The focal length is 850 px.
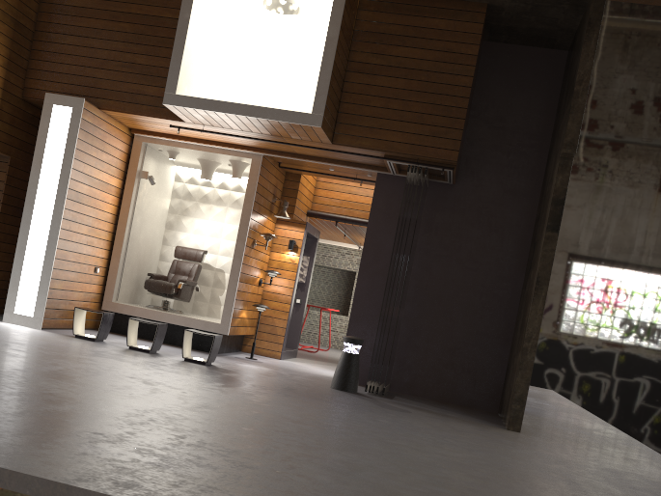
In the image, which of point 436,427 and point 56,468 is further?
point 436,427

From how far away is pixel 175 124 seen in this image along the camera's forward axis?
38.3ft

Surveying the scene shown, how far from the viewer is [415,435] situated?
306 inches

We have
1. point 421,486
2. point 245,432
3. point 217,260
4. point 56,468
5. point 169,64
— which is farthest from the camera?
point 217,260

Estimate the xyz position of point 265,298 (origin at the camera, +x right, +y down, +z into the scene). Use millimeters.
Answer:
(-1069, 838, 14076)

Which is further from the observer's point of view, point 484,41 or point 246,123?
point 484,41

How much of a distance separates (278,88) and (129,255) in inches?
136

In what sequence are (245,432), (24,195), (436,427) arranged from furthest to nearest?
(24,195), (436,427), (245,432)

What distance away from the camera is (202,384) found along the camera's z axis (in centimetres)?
843

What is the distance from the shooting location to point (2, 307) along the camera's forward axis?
39.8ft

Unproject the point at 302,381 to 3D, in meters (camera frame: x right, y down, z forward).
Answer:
(-0.36, 1.71, 10.88)

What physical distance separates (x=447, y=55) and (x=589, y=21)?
175cm

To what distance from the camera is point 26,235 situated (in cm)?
1106

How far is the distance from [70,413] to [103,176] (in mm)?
7150

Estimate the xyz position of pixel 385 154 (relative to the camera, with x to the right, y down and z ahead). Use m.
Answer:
(0.70, -1.19, 11.17)

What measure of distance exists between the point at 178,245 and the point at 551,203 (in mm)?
6662

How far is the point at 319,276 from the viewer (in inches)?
900

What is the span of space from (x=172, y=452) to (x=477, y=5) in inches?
312

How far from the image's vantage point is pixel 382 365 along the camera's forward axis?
36.0 feet

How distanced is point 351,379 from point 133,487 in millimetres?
6963

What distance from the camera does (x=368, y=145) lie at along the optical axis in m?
11.0

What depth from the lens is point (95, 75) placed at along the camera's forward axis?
11.7 m

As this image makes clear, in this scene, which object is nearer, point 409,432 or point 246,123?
point 409,432
